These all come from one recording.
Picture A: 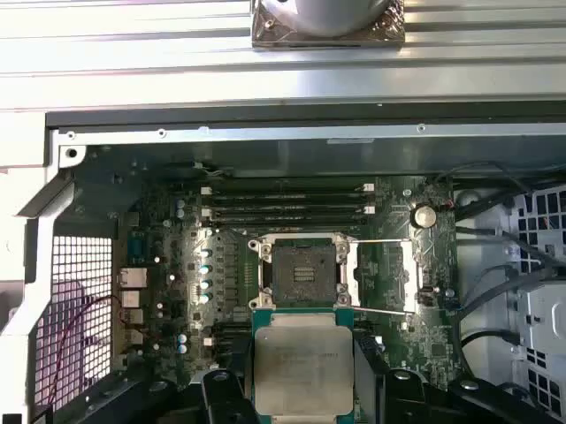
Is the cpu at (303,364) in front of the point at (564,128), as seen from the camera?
yes

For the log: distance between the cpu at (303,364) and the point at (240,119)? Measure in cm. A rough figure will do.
12

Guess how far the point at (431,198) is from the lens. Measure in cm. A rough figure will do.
33

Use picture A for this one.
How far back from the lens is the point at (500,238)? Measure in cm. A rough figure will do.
34

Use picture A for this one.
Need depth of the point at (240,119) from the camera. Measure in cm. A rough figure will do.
19

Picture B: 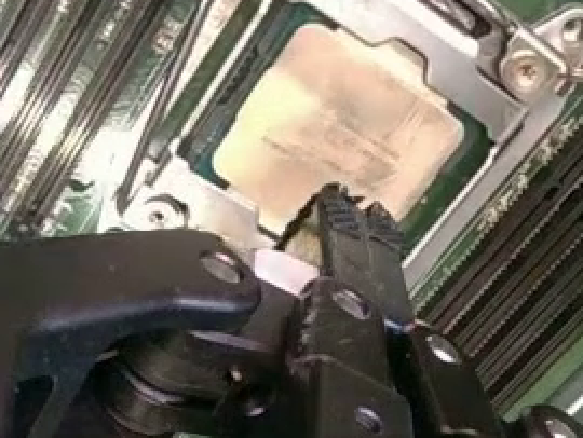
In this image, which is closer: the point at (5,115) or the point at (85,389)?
point at (85,389)

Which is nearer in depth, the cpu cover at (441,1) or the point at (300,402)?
point at (300,402)

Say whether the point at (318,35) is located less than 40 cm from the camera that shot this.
yes

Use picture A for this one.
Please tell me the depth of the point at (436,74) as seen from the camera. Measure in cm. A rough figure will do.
19

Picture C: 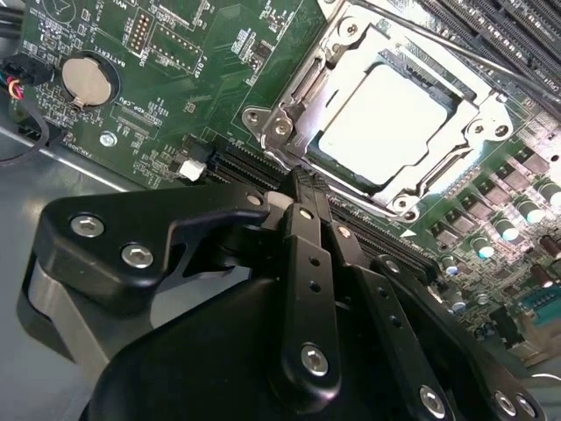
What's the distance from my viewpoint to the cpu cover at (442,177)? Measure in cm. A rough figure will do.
16

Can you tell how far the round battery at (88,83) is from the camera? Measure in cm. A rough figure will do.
14

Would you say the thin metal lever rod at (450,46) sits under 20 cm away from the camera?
yes

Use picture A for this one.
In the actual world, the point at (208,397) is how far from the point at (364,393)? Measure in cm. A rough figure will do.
6

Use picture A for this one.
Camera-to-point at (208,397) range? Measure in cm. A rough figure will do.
10

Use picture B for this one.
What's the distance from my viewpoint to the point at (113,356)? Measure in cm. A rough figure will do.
11

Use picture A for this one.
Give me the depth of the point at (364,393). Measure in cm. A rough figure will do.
13

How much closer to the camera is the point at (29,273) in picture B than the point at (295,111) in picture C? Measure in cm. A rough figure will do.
5

